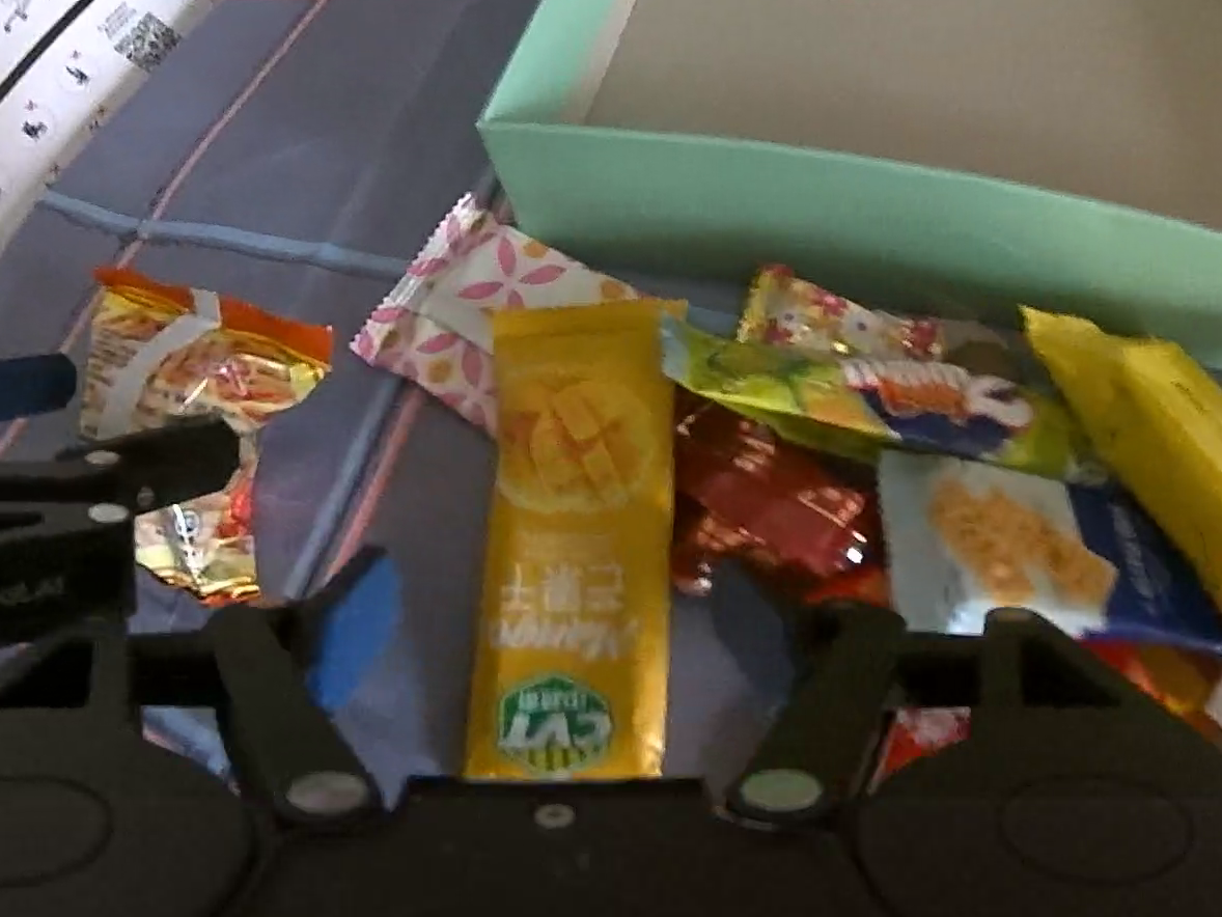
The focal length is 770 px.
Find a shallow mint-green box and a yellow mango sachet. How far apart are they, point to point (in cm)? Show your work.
Shallow mint-green box: pixel (935, 65), depth ~ 24.3 cm
Yellow mango sachet: pixel (572, 637), depth ~ 17.2 cm
Gap across the image ~ 22.3 cm
Depth gap = 24.3 - 17.2 = 7.1 cm
Straight-line distance = sqrt(gap across the image**2 + depth gap**2) = sqrt(22.3**2 + 7.1**2) = 23.4 cm
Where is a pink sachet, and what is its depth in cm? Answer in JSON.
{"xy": [427, 333], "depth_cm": 22.8}
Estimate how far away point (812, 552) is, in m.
0.163
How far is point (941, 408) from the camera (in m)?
0.155
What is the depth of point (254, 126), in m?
0.317
